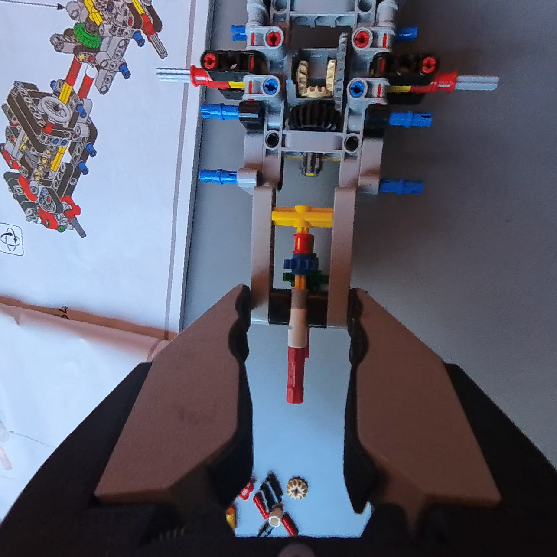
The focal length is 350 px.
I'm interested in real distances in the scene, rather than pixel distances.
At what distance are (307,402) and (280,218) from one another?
0.352ft

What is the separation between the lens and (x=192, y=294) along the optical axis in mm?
199

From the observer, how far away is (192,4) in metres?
0.182

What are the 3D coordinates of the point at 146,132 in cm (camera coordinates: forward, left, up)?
(19.1, 6.5, 7.1)

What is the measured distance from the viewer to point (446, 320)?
6.81 inches

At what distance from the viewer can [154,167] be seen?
0.628ft

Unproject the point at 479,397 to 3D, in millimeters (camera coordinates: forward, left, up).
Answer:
(77, -48, -29)

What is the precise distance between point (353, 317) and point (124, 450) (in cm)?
7.8

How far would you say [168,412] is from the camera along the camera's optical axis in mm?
77

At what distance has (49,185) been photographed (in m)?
0.202

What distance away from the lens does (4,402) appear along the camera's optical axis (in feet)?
0.709

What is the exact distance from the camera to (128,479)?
0.063 metres

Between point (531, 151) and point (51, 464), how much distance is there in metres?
0.208

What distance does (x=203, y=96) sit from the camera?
18.7 cm

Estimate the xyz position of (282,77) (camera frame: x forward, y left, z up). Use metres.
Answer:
(0.145, -0.002, 0.075)

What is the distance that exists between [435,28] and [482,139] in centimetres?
5.2

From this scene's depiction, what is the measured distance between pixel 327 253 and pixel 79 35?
0.160 m

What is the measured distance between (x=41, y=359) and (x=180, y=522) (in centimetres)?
18.4
